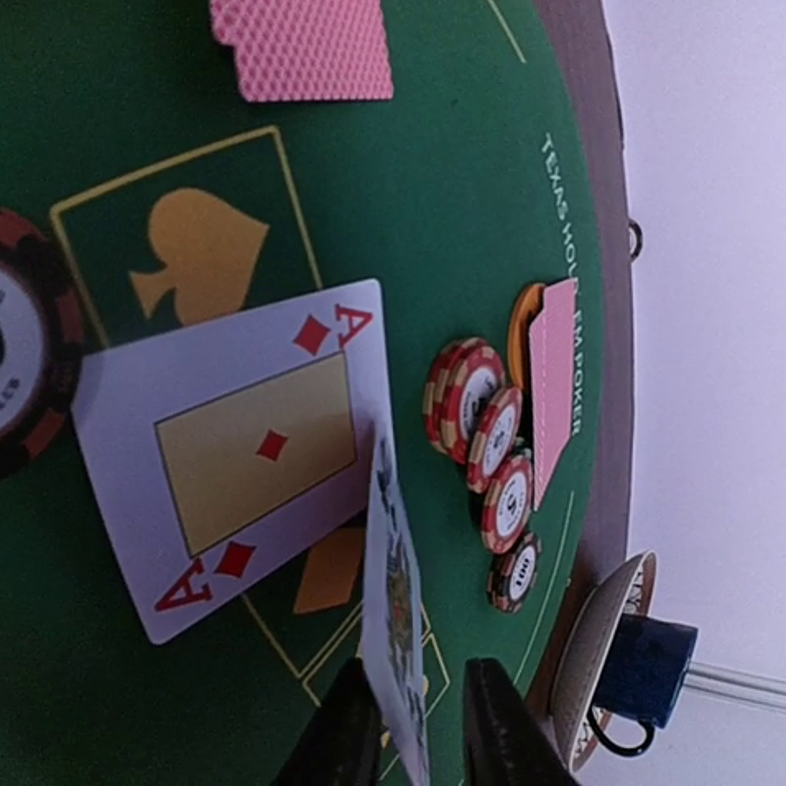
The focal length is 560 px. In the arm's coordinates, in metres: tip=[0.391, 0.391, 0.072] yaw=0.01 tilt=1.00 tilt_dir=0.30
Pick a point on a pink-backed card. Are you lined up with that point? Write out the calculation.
Pink-backed card: pixel (301, 46)
Spot straight below the gripper: (240, 600)
Error right in the image ≈ 0.015 m
Error up in the image ≈ 0.126 m
Image right, in the arm's axes = (cos(yaw), sin(yaw)) = (cos(0.01), sin(0.01)) = (1.000, 0.010)
Image up, in the arm's axes = (-sin(yaw), cos(yaw)) = (-0.010, 1.000)
Move = error right × image right + error up × image up = 0.015 × (1.000, 0.010) + 0.126 × (-0.010, 1.000) = (0.014, 0.126) m
Goal = tip + move = (0.391, 0.391) + (0.014, 0.126) = (0.405, 0.517) m
Distance to move = √(0.014² + 0.126²) = 0.127 m
Lined up (within 0.02 m)? 0.127 ≥ 0.02, so no
